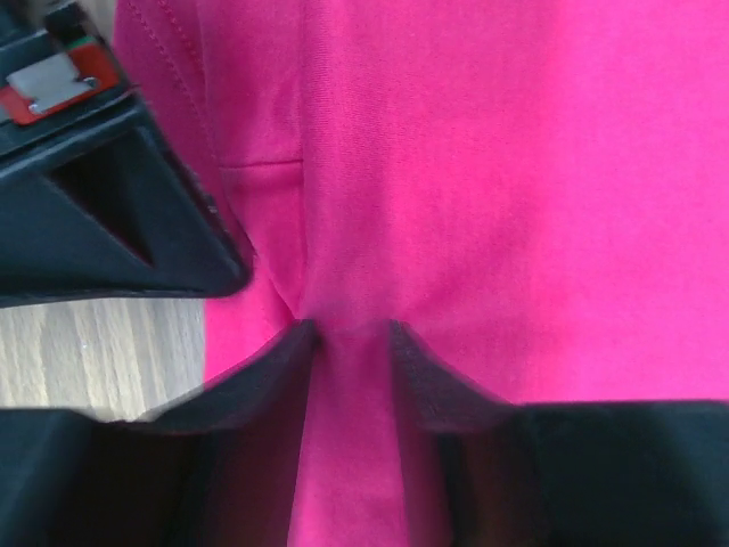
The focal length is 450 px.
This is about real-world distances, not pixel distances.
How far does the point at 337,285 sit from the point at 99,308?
0.103 metres

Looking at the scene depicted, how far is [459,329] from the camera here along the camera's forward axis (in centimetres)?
14.6

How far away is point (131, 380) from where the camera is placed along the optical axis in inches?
7.16

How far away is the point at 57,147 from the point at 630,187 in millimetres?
152

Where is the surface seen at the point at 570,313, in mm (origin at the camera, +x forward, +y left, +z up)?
(144, -66, -11)

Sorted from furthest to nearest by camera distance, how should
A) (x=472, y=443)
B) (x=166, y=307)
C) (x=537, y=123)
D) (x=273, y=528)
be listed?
1. (x=166, y=307)
2. (x=537, y=123)
3. (x=273, y=528)
4. (x=472, y=443)

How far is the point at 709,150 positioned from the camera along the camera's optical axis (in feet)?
0.445

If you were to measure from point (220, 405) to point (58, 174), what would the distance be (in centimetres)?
6.4

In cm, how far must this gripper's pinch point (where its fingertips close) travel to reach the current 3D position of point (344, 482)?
5.7

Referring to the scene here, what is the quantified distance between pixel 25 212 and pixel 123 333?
3.50 inches

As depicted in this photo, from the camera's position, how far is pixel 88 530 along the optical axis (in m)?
0.034

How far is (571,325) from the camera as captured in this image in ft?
0.474

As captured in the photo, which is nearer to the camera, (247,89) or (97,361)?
(247,89)

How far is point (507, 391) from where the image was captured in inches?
5.83

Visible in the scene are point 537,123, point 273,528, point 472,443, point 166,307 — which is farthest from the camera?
point 166,307

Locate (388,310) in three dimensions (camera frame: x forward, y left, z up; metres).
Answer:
(0.143, -0.007, -0.010)

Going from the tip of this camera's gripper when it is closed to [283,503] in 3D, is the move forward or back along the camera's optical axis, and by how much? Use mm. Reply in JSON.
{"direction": "back", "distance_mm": 61}

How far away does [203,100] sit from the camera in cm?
14.4

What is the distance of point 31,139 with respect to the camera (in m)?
0.083

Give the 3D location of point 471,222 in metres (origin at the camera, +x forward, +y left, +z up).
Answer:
(0.140, -0.032, 0.018)

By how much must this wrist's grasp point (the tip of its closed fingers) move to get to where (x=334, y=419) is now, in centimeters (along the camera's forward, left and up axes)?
(0.4, 0.6, -3.2)

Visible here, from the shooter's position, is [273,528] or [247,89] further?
[247,89]

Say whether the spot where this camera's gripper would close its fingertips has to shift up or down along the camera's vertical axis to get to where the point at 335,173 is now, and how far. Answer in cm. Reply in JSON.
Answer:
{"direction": "up", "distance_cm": 4.9}

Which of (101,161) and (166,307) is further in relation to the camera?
(166,307)

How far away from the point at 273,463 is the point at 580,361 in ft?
0.359

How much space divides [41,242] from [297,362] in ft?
0.223

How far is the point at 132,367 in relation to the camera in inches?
7.11
